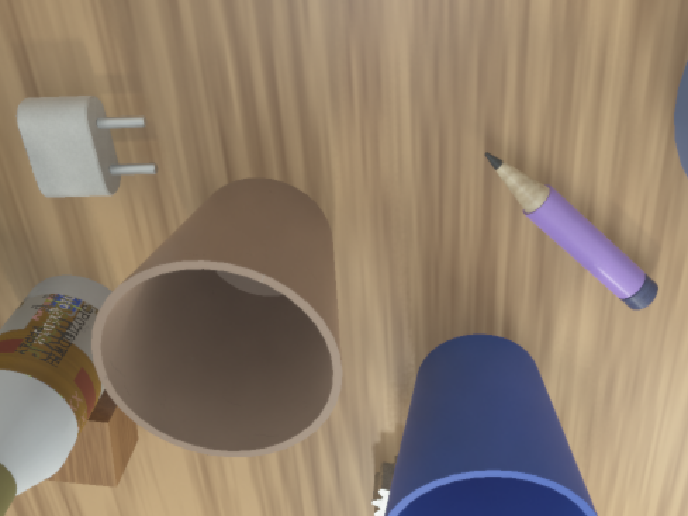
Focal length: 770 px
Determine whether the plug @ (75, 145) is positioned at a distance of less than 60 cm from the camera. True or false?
true
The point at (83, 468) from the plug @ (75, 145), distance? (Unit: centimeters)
Just about 15.7 cm.
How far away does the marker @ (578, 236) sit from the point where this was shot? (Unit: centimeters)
I'd estimate 29.3 cm.
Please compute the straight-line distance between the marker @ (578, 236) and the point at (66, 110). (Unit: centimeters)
Roughly 19.7 cm.
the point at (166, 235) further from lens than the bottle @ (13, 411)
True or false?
true
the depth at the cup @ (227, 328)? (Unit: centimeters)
The cup @ (227, 328) sits about 31.6 cm away.
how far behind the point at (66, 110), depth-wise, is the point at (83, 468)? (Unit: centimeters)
7.4 cm.
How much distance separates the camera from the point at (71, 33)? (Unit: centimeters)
Estimated at 28.8 cm.
